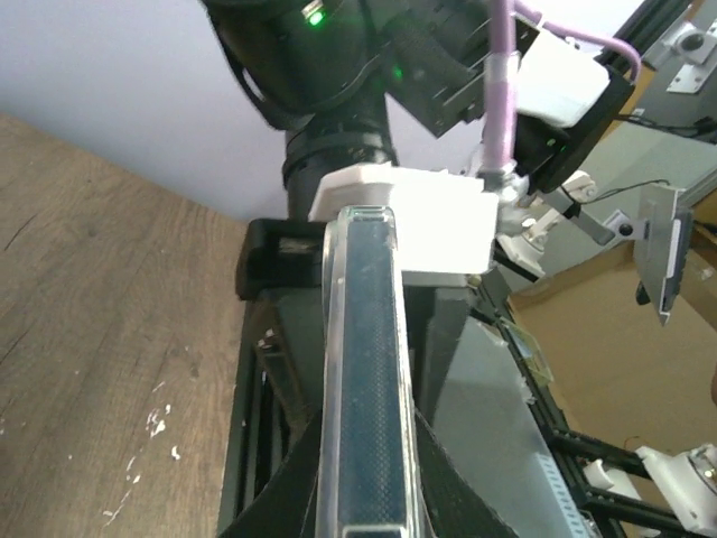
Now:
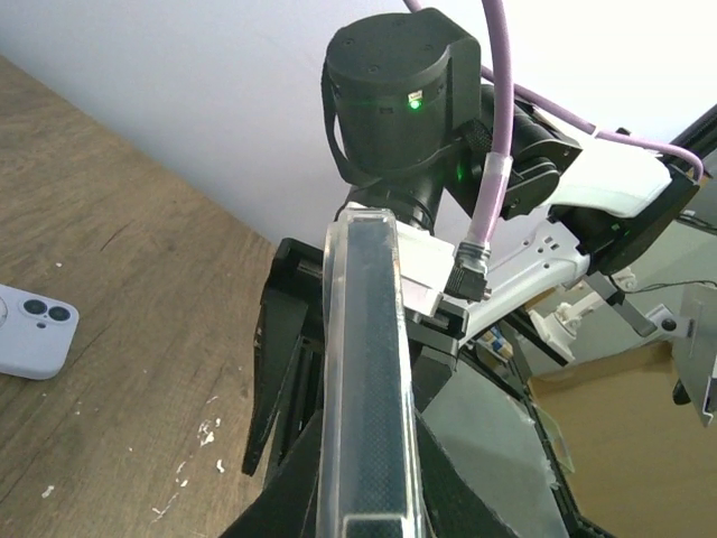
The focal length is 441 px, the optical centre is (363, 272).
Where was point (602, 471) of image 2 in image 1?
[584, 371]
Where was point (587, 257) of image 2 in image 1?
[526, 178]
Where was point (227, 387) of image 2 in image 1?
[175, 370]
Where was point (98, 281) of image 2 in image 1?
[6, 285]
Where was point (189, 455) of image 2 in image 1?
[139, 449]
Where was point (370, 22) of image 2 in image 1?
moved
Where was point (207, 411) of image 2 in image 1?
[154, 400]
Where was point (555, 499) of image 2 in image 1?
[531, 413]
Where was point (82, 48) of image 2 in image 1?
out of view
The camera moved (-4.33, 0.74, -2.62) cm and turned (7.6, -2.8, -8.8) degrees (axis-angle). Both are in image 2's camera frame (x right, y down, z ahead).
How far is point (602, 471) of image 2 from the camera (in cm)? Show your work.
Same point in image 1: (584, 371)
Lens distortion: small
Corrected for the turn = (584, 371) rotated by (-7.6, 2.8, 8.8) degrees = (599, 476)
Disparity in y = 476 - 471 = 5 px, too small to triangulate
Depth by eye: about 292.4 cm
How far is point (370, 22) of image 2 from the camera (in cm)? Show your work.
Same point in image 1: it moved, so can't triangulate
Depth by eye: about 21.8 cm
